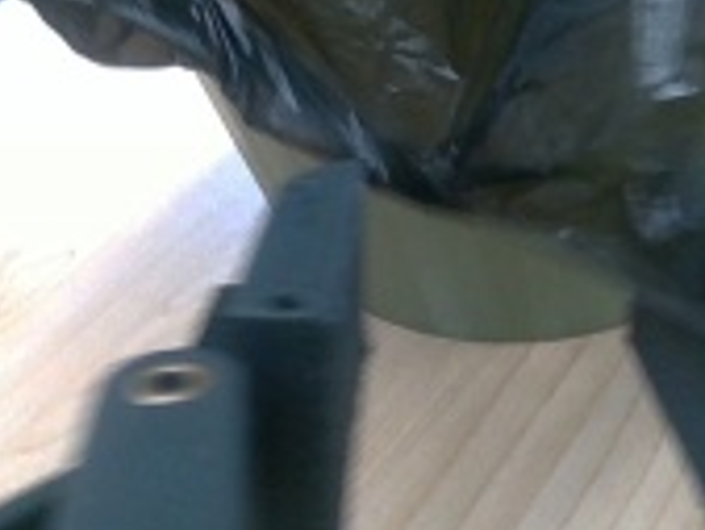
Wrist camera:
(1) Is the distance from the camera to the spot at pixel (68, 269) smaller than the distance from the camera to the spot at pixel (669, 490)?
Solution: no
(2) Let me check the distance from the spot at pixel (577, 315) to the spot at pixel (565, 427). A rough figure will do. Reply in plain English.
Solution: A string stretched from the spot at pixel (577, 315) to the spot at pixel (565, 427) would measure 28mm.
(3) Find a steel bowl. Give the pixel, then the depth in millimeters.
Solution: I don't see any steel bowl in this image.
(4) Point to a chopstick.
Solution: I don't see the chopstick anywhere in the frame.
